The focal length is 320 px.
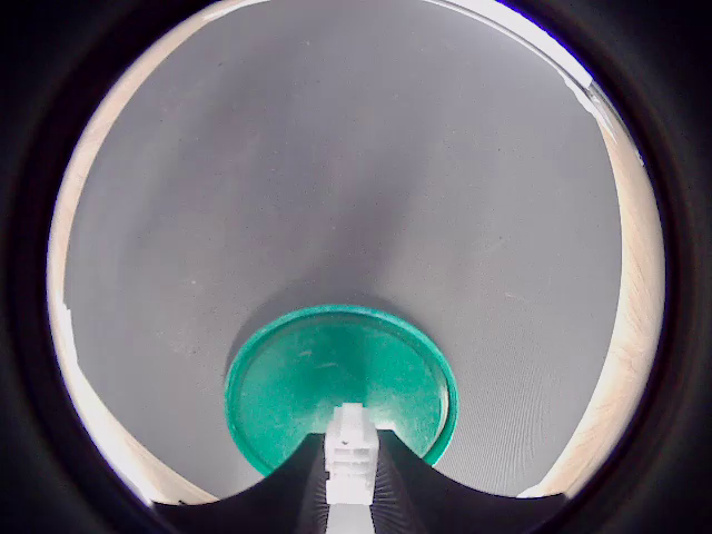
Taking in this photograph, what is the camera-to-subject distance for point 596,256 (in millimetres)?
117

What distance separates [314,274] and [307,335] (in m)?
0.021

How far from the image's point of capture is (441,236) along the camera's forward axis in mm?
111

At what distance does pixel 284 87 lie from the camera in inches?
4.43

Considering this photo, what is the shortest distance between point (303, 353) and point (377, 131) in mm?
88

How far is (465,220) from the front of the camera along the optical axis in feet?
0.368

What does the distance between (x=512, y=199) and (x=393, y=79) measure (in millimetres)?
77

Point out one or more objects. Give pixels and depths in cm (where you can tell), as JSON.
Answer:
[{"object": "white terminal", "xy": [350, 454]}, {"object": "green lid", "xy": [324, 383], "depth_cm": 10.3}]

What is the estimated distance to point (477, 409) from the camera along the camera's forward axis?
0.107 m

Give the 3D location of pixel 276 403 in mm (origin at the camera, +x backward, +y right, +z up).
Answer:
(-102, -30, -46)

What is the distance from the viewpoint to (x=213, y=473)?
9.7cm

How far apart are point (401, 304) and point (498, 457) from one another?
95 mm

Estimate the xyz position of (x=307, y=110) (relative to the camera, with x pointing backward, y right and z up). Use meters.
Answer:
(-0.112, -0.022, 0.069)

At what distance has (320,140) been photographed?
111mm

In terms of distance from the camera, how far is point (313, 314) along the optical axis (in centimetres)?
10.4
